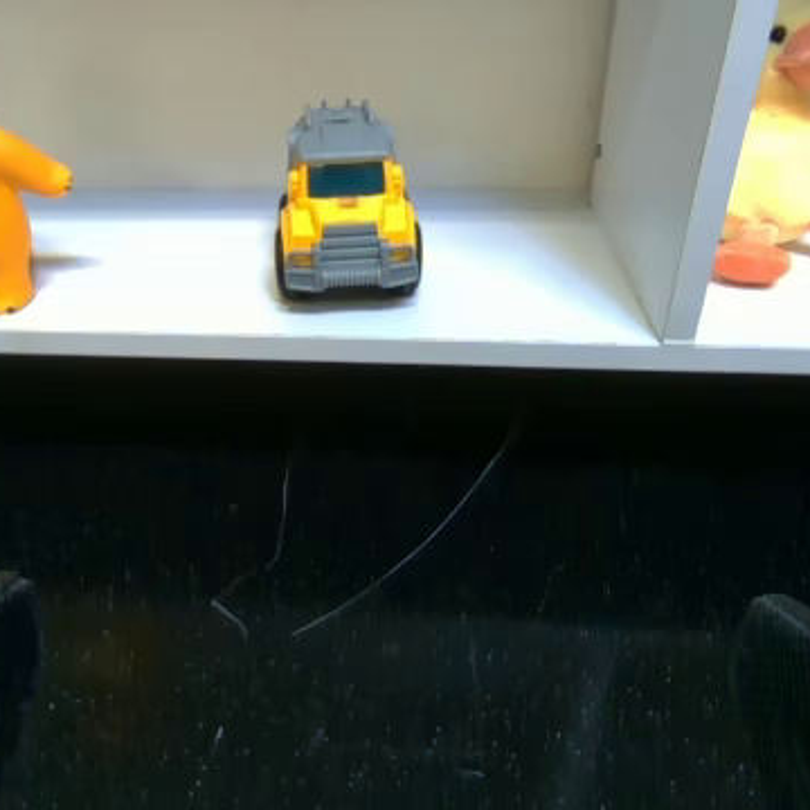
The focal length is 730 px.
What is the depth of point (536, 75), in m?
0.417
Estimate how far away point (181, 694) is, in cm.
26.3
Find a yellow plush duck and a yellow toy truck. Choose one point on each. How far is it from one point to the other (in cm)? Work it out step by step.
Yellow plush duck: pixel (793, 158), depth ~ 32.3 cm
Yellow toy truck: pixel (347, 237), depth ~ 29.6 cm
Offset across the image ~ 20.4 cm
Depth offset = 32.3 - 29.6 = 2.7 cm
Straight-line distance = sqrt(offset across the image**2 + depth offset**2) = sqrt(20.4**2 + 2.7**2) = 20.6 cm
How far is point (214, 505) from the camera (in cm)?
35.1
